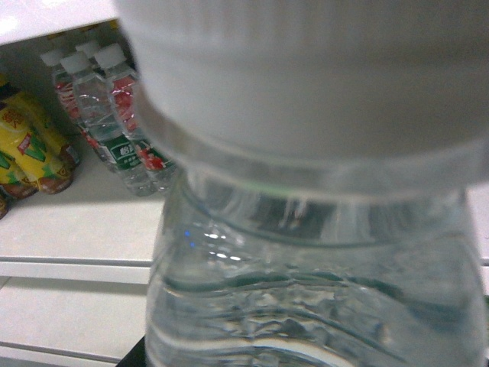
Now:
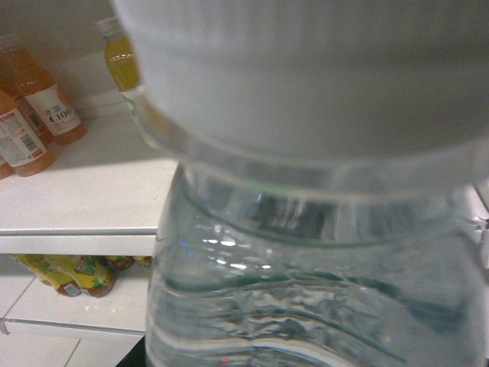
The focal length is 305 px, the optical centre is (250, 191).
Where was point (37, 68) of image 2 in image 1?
out of view
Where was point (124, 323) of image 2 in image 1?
out of view
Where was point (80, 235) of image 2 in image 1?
out of view
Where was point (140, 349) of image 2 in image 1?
on the gripper
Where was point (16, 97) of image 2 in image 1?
out of view
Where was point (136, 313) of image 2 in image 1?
[15, 239]
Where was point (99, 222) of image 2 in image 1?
out of view
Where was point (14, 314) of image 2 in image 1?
out of view
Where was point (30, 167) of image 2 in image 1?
out of view
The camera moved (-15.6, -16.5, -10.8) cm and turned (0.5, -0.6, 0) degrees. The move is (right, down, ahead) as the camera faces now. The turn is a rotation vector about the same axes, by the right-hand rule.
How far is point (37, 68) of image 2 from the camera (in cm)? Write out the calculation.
Match in image 1: out of view, so can't triangulate
Depth ≈ 53.7 cm
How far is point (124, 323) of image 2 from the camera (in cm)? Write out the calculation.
Match in image 1: out of view, so can't triangulate
Depth ≈ 60.7 cm
